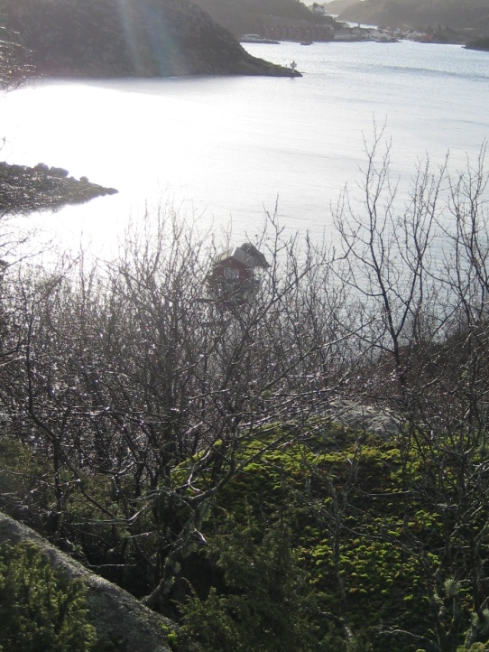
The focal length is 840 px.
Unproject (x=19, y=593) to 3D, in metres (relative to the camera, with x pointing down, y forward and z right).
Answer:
(1.02, 3.31, -0.86)

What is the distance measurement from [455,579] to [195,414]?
3.06 metres

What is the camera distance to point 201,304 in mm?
10285

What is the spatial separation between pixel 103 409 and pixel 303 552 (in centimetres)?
223

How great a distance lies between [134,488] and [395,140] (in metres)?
45.5

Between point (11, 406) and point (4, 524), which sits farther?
point (11, 406)

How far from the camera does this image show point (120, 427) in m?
7.66

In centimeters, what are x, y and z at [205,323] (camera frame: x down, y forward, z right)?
(-2, 873, -40)

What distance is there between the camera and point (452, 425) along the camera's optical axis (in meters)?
5.92

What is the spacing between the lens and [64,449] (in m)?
7.67

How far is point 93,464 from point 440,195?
100.0 feet

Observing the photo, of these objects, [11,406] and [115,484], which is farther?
[11,406]

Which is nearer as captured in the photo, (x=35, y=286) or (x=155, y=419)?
(x=155, y=419)

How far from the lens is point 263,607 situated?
3.85 meters

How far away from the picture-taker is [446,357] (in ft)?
37.4

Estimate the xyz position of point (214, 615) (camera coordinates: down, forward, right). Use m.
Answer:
(1.30, 3.83, -0.13)

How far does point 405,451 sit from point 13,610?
3.55m

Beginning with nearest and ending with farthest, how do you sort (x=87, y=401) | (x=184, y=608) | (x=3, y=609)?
(x=3, y=609)
(x=184, y=608)
(x=87, y=401)

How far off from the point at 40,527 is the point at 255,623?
2.89m

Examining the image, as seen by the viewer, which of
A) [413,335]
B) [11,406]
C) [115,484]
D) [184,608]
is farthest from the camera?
[413,335]

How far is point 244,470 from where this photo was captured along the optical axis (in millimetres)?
6695

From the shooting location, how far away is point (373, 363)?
12.6 meters

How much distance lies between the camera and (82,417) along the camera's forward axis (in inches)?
321
